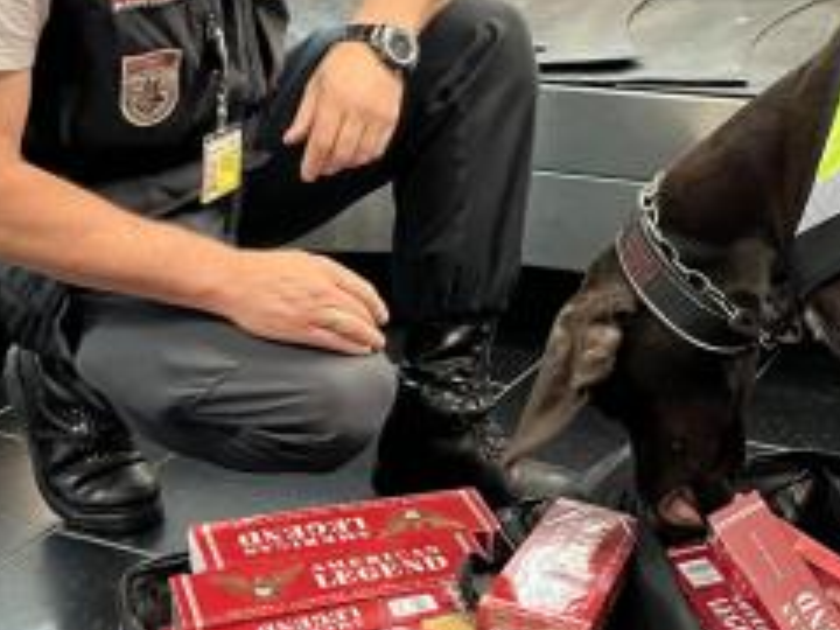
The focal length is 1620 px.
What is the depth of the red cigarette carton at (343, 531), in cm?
196.6
